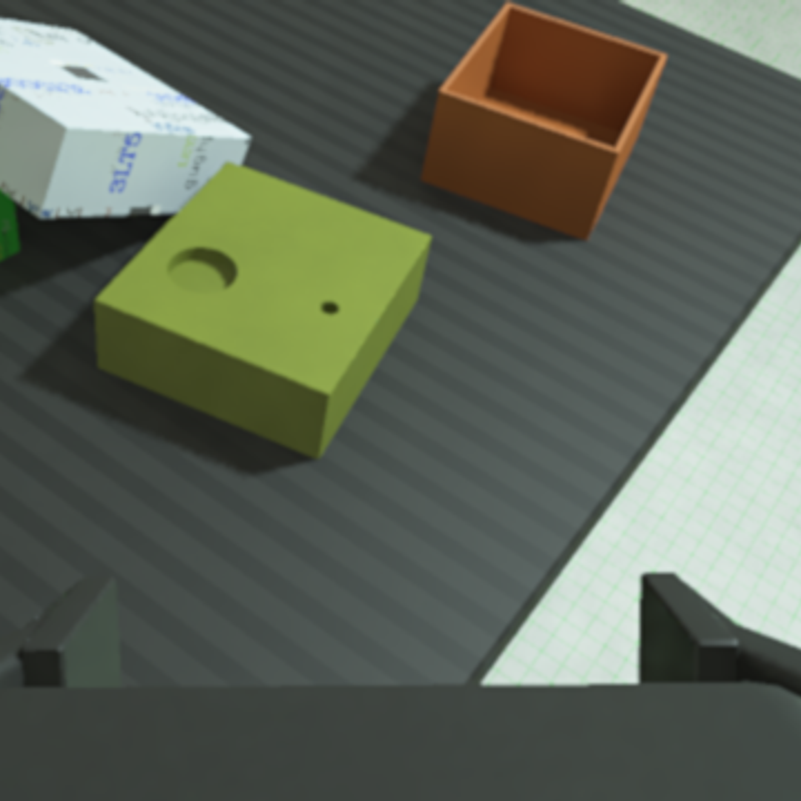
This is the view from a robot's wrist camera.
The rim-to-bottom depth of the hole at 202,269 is 0.8 cm.
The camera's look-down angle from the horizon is 46°.
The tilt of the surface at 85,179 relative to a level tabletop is 90°.
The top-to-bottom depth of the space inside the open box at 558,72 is 5.7 cm.
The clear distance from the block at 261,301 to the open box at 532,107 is 10.0 cm.
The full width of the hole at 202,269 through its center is 3.2 cm.
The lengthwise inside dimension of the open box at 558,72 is 11.6 cm.
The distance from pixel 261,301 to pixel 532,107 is 30.5 cm.
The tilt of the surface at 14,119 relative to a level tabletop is 64°.
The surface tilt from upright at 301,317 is 90°.
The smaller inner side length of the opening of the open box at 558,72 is 9.8 cm.
